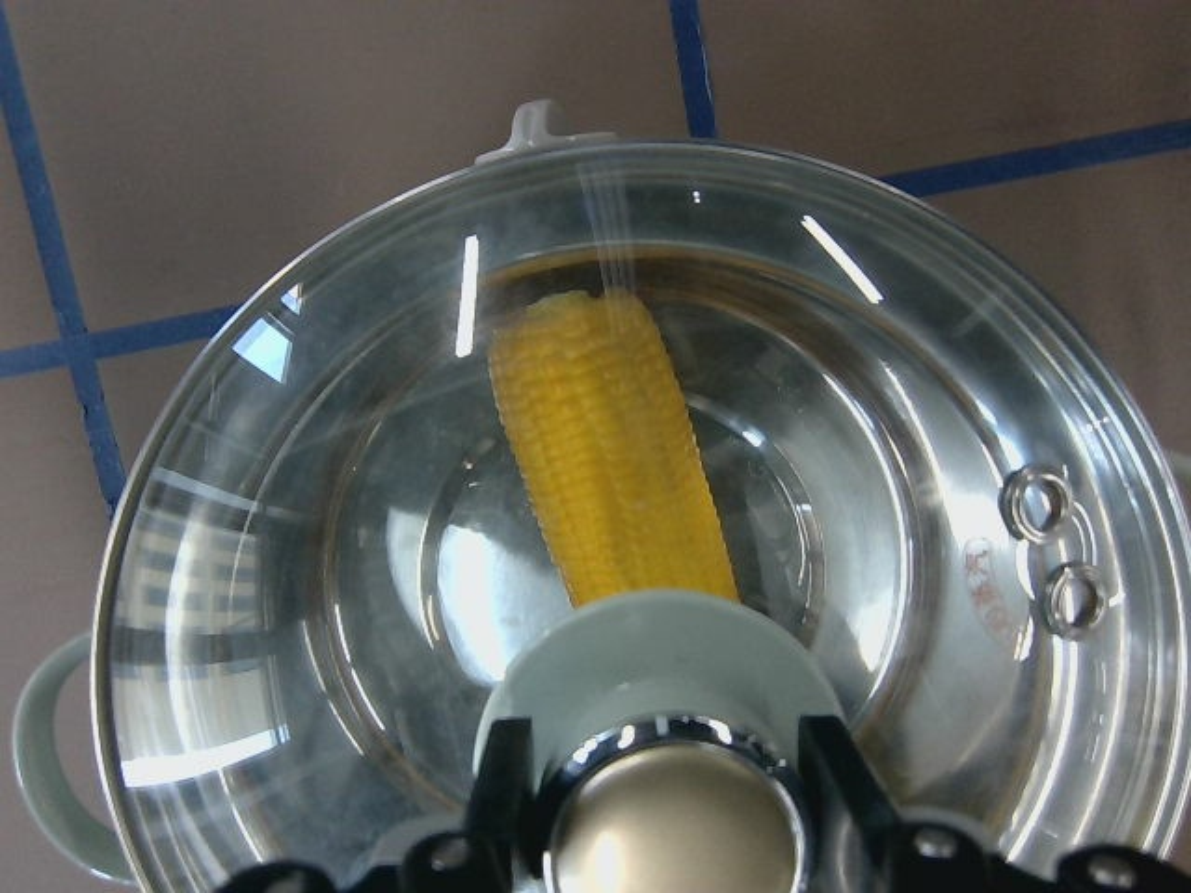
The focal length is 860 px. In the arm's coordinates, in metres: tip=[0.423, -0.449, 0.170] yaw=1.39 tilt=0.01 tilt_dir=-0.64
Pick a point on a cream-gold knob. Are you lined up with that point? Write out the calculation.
Cream-gold knob: pixel (678, 819)
Going straight down, the gripper lands at: (665, 763)
Offset right in the picture ≈ 0.000 m
Offset up in the picture ≈ 0.004 m
Picture right, in the arm's axes = (cos(yaw), sin(yaw)) = (cos(1.39), sin(1.39)) = (0.180, 0.984)
Picture up, in the arm's axes = (-sin(yaw), cos(yaw)) = (-0.984, 0.180)
Move = offset right × picture right + offset up × picture up = 0.000 × (0.180, 0.984) + 0.004 × (-0.984, 0.180) = (-0.004, 0.001) m
New position = tip + move = (0.423, -0.449) + (-0.004, 0.001) = (0.419, -0.448) m
Length of the move = √((-0.004)² + 0.001²) = 0.004 m
Lined up (within 0.02 m)? 0.004 < 0.02, so yes
